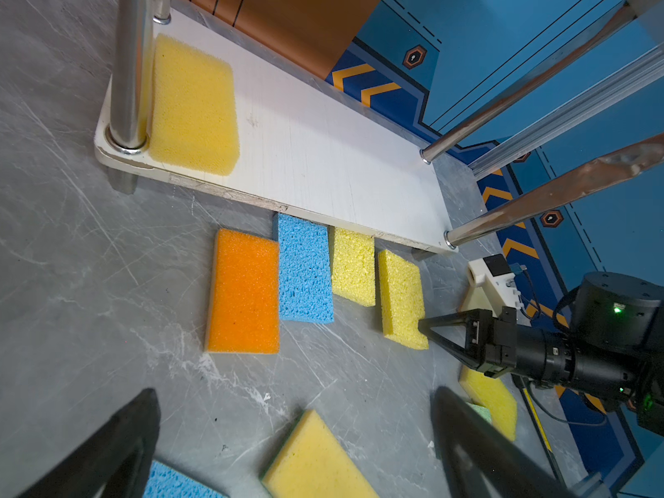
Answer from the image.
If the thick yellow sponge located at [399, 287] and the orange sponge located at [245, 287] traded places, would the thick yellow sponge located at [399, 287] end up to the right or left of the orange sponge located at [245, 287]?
Left

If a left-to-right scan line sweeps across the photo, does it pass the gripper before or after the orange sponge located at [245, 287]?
After

